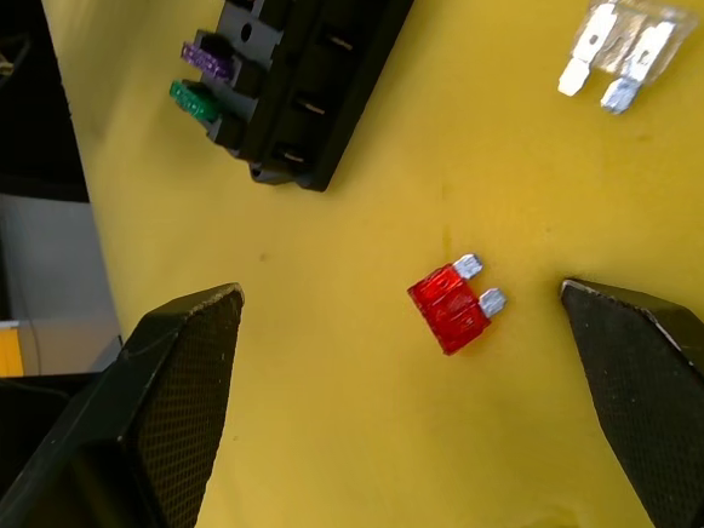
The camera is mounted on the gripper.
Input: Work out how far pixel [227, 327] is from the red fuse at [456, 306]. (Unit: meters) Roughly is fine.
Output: roughly 0.05 meters
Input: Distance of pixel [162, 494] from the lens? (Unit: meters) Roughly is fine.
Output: roughly 0.06 meters
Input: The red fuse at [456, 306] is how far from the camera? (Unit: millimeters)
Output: roughly 109 millimeters
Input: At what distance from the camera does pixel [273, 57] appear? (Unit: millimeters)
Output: roughly 121 millimeters
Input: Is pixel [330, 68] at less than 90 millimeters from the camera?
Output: nope
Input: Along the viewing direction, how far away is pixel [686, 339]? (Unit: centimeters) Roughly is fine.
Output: roughly 7 centimeters
